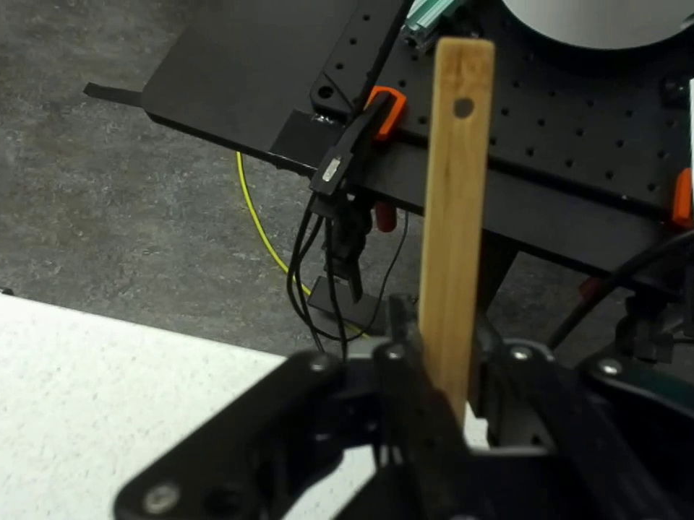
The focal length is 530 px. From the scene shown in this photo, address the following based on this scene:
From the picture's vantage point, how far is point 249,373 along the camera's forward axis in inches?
11.67

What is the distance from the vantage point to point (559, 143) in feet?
1.165

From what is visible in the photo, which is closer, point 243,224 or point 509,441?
point 509,441

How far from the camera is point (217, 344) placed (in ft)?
1.004

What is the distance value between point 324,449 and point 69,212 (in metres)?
1.408

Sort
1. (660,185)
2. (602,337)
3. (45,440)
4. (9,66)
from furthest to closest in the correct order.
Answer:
(9,66) > (602,337) > (660,185) > (45,440)

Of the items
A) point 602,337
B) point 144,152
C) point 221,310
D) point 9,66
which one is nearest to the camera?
point 602,337

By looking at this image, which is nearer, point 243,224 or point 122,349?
point 122,349

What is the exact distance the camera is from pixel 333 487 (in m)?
0.271

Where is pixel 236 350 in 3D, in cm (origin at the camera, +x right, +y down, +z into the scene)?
(-6.3, 5.2, 30.3)

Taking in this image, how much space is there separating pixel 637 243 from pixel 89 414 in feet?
1.129

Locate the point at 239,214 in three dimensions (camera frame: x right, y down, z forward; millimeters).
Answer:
(-262, -110, 1284)

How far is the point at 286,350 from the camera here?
1170mm

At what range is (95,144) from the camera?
4.564ft

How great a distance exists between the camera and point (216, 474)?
8.8 cm

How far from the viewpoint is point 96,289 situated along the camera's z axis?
1260mm

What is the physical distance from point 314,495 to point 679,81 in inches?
13.45

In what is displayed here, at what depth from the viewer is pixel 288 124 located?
0.395m

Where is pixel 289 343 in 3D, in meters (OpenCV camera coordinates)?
(-0.128, 0.186, 1.176)

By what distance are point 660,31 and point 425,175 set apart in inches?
6.65

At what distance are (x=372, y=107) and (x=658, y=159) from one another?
7.26 inches

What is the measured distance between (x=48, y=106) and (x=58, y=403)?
4.644ft

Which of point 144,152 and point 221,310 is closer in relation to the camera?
point 221,310
